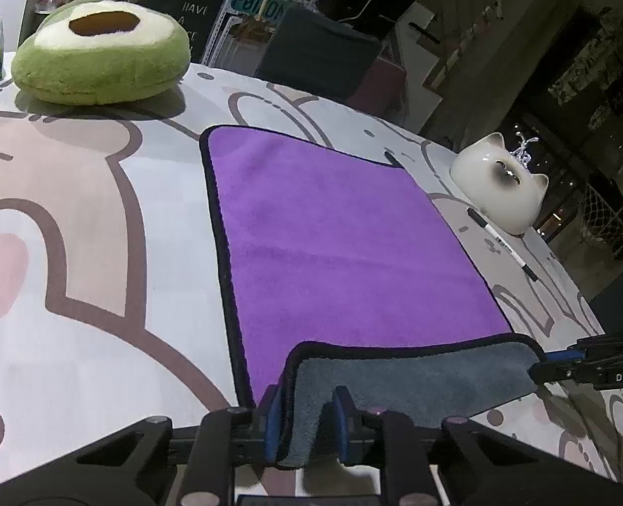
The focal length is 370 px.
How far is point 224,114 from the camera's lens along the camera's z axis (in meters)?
0.38

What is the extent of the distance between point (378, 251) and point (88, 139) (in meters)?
0.26

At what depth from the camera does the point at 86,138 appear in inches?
9.92

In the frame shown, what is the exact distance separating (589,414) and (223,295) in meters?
0.43

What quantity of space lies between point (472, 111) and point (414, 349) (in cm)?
317.7

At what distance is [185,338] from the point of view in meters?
0.17

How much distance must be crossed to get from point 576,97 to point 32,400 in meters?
2.56

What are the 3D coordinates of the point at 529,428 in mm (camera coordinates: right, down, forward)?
(186, 140, 247)

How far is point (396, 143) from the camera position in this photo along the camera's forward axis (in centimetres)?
58.7

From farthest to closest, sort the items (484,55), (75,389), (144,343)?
(484,55), (144,343), (75,389)

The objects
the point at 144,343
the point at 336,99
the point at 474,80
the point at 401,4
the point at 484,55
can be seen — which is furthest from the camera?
the point at 474,80

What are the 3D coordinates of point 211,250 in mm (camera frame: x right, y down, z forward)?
(-63, -2, 227)

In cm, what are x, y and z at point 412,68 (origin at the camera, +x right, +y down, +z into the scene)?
(63.8, -120.5, 210.4)

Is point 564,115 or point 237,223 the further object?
point 564,115

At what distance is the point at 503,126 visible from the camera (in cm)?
275.5

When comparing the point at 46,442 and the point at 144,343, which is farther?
the point at 144,343

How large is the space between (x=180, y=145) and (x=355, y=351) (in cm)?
22.6

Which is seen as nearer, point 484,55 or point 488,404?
point 488,404

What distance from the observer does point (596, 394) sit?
0.36 m

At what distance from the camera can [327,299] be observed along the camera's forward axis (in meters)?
0.23

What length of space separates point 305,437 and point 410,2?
2223mm

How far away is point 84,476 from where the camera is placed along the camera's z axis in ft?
0.18

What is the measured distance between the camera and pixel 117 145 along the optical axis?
26.2cm
